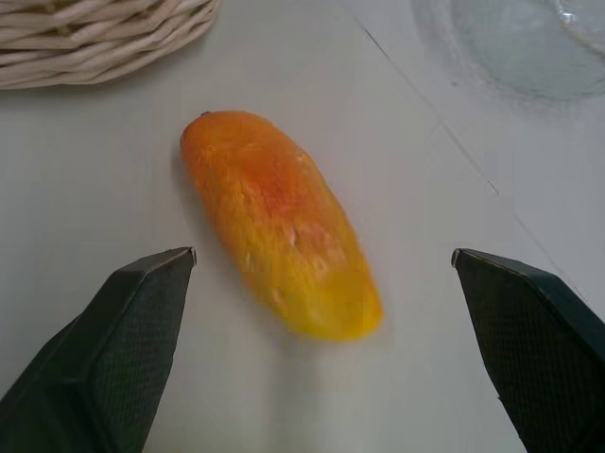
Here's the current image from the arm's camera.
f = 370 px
1. For the spot at (288,176) and the spot at (395,362), whose distance to the camera is larger? Answer in a sentence.
Between the spot at (288,176) and the spot at (395,362), the one lying at greater depth is the spot at (395,362).
2. Given the spot at (489,325) and the spot at (531,36), return the one closer to the camera. Answer in a sentence.
Between the spot at (489,325) and the spot at (531,36), the lens is nearest to the spot at (489,325).
3. which is deeper the spot at (328,398) or the spot at (355,54)
Answer in a sentence.
Between the spot at (328,398) and the spot at (355,54), the object deeper in the scene is the spot at (355,54).
4. distance from camera to the spot at (426,28)? A rough figure will do. Answer in a sentence.
Seen from the camera, the spot at (426,28) lies at a depth of 28 cm.
5. The spot at (531,36) and the spot at (288,176): distance? A rough figure will do. Answer in a sentence.
The distance separating the spot at (531,36) and the spot at (288,176) is roughly 23 cm.
